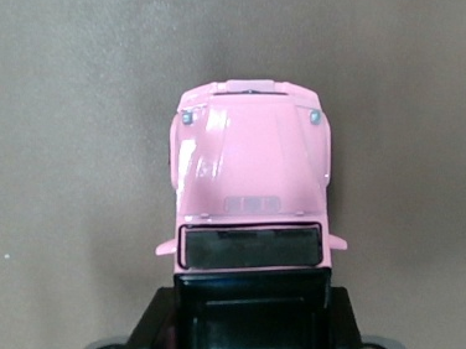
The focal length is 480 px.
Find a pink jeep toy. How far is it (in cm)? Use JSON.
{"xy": [248, 137], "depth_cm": 14.3}
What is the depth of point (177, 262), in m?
0.131
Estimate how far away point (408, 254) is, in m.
0.187
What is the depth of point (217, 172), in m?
0.142
